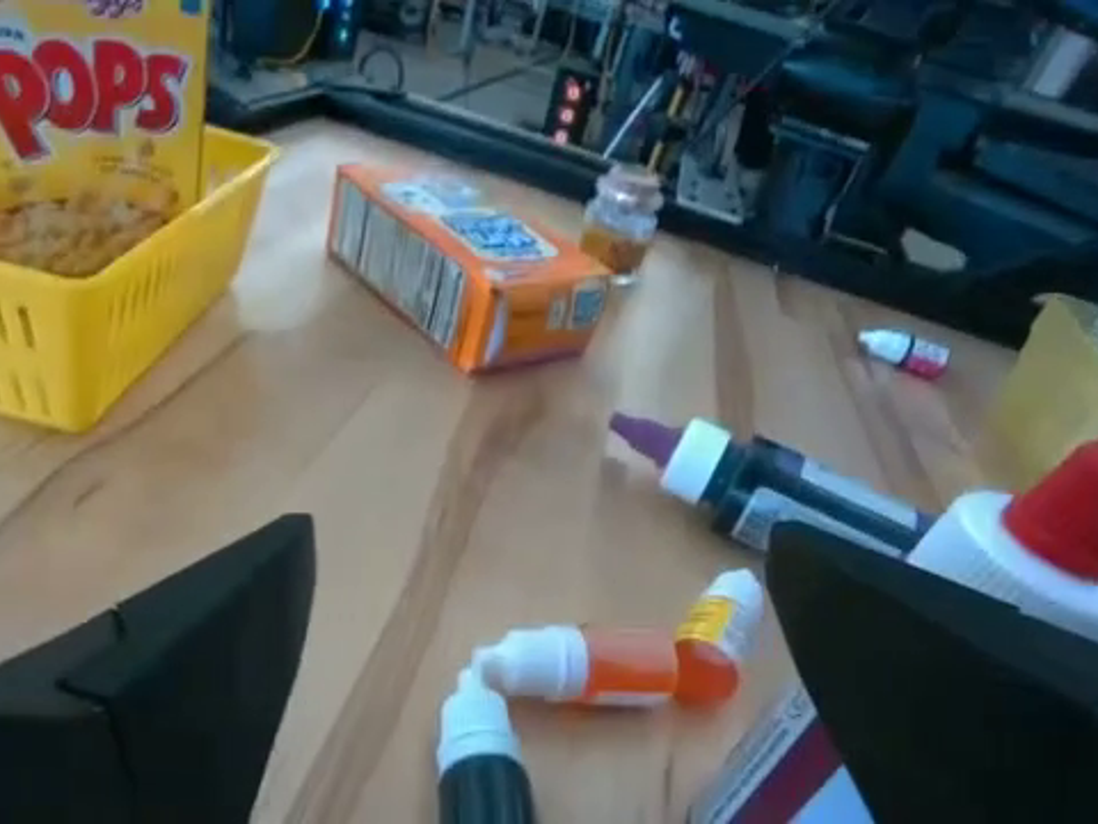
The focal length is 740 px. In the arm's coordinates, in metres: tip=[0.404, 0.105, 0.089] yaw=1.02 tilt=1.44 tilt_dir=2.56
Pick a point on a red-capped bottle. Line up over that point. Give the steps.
Red-capped bottle: pixel (1053, 532)
Going straight down, the gripper lands: below the image
Offset right in the image ~ 0.068 m
Offset up in the image ~ -0.004 m
Image right, in the arm's axes = (cos(yaw), sin(yaw)) = (cos(1.02), sin(1.02)) = (0.523, 0.852)
Image up, in the arm's axes = (-sin(yaw), cos(yaw)) = (-0.852, 0.523)
Move = offset right * image right + offset up * image up = 0.068 * (0.523, 0.852) + (-0.004) * (-0.852, 0.523) = (0.039, 0.056) m
New position = tip + move = (0.404, 0.105) + (0.039, 0.056) = (0.443, 0.161) m
Length of the move = sqrt(0.039**2 + 0.056**2) = 0.068 m
Lined up already (within 0.02 m)? 0.068 >= 0.02, so no
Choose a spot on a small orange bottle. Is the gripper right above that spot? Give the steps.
Small orange bottle: pixel (621, 664)
Going straight down, the gripper lands: below the image
Offset right in the image ~ 0.039 m
Offset up in the image ~ 0.039 m
Image right, in the arm's axes = (cos(yaw), sin(yaw)) = (cos(1.02), sin(1.02)) = (0.523, 0.852)
Image up, in the arm's axes = (-sin(yaw), cos(yaw)) = (-0.852, 0.523)
Move = offset right * image right + offset up * image up = 0.039 * (0.523, 0.852) + 0.039 * (-0.852, 0.523) = (-0.013, 0.054) m
New position = tip + move = (0.404, 0.105) + (-0.013, 0.054) = (0.391, 0.159) m
Length of the move = sqrt((-0.013)**2 + 0.054**2) = 0.056 m
Lined up (within 0.02 m)? 0.056 >= 0.02, so no
